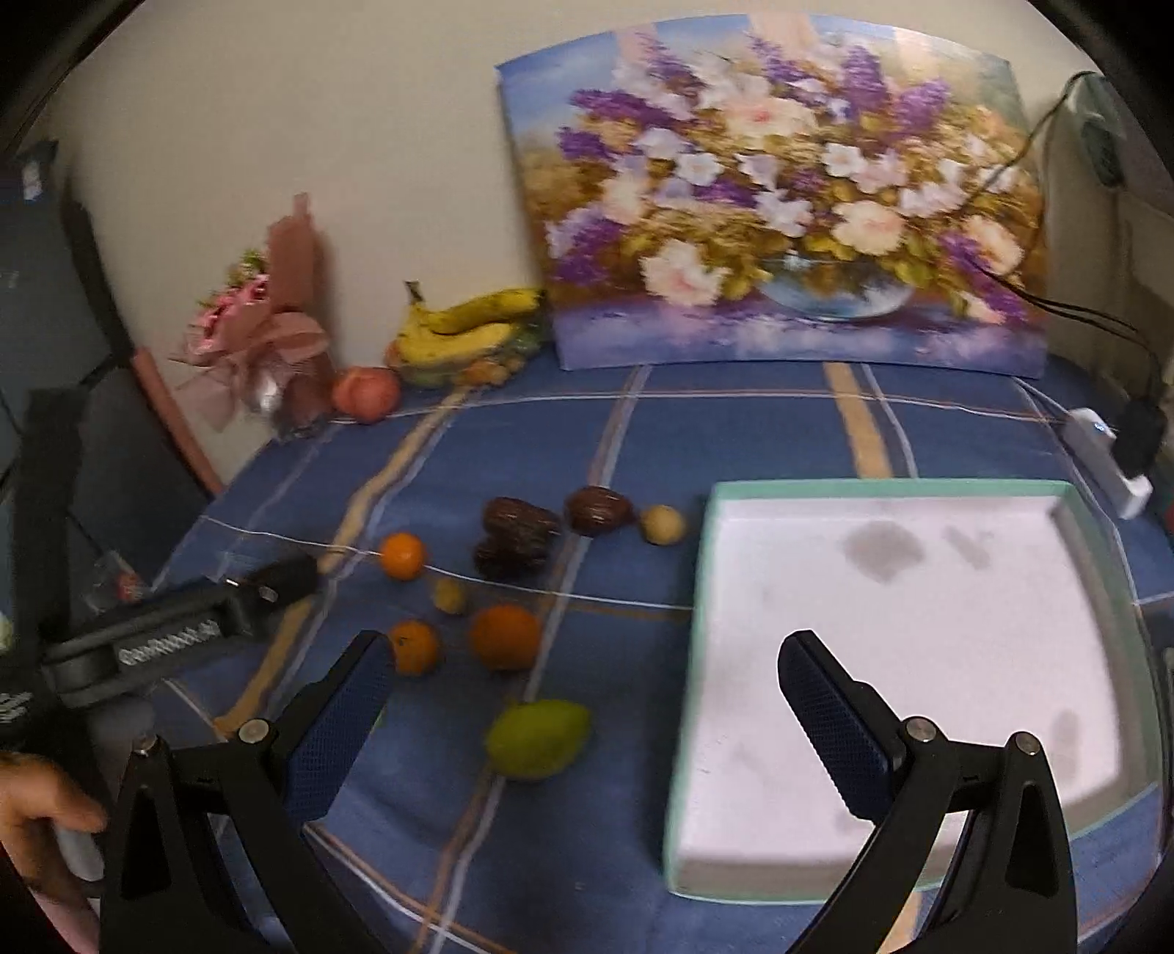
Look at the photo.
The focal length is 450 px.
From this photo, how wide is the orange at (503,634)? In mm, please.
39
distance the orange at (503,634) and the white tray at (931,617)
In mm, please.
241
